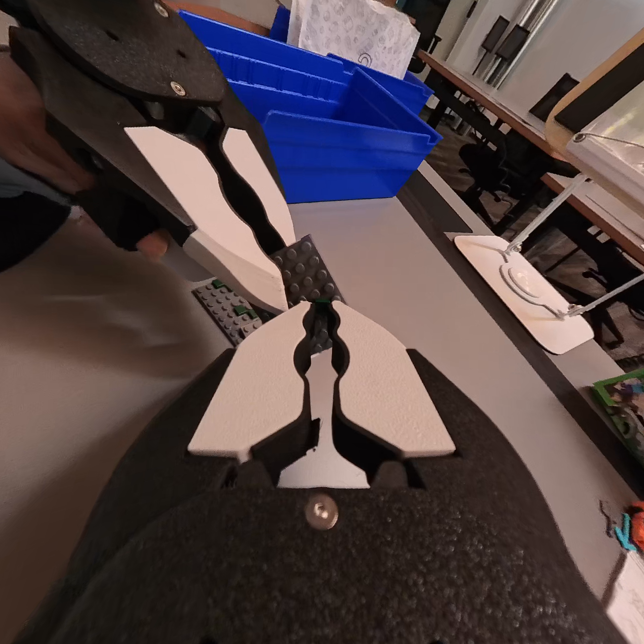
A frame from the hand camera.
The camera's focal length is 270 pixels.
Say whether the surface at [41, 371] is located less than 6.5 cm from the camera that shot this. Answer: No
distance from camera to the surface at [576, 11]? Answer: 316.1 cm
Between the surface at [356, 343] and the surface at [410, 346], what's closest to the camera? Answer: The surface at [356, 343]
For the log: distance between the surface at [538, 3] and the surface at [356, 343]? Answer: 585.8 cm
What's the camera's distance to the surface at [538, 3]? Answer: 339.7 cm
